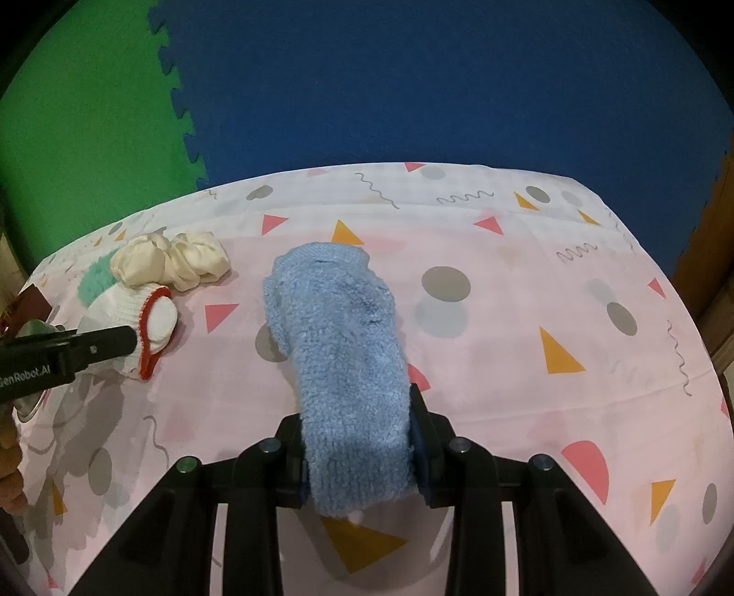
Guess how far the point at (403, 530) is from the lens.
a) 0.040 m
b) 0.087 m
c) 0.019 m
b
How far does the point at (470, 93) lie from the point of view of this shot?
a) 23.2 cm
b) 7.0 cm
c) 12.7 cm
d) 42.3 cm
a
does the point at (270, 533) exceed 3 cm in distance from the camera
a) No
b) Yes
b
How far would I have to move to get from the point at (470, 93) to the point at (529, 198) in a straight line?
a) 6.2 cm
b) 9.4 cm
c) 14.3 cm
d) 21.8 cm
c
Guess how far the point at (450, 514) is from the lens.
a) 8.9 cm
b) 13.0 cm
a
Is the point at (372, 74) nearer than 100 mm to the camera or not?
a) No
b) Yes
a
